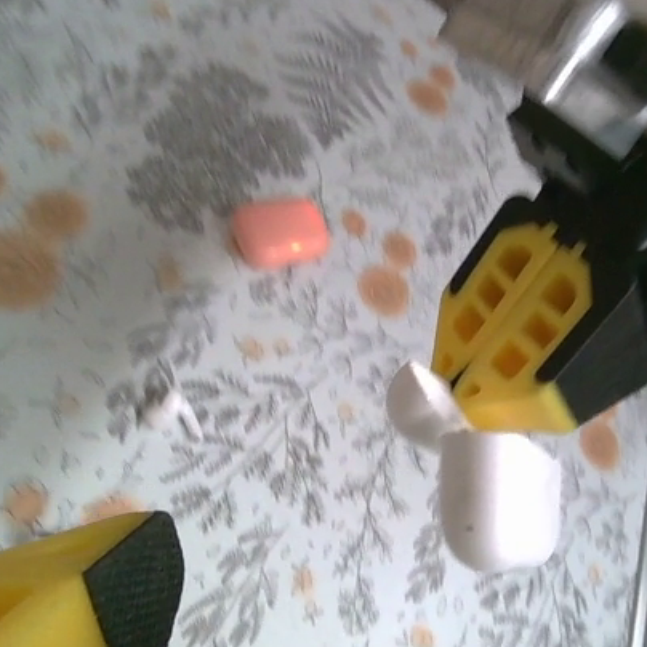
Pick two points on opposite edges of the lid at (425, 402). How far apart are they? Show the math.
Real size ≈ 1.7 cm
Edge pixels: (396, 427), (447, 386)
Size in pixels = √((447 - 396)² + (427 - 386)²) = 65 px
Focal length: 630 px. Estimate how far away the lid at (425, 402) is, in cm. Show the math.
Distance from the camera = focal length × real size / size in pixels = 630 × 1.7 / 65 = 16.5 cm
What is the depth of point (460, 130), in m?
0.561
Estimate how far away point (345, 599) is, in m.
0.329
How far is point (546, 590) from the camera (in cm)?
39.3
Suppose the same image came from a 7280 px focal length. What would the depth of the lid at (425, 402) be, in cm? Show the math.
Distance from the camera = focal length × real size / size in pixels = 7280 × 1.7 / 65 = 190.4 cm
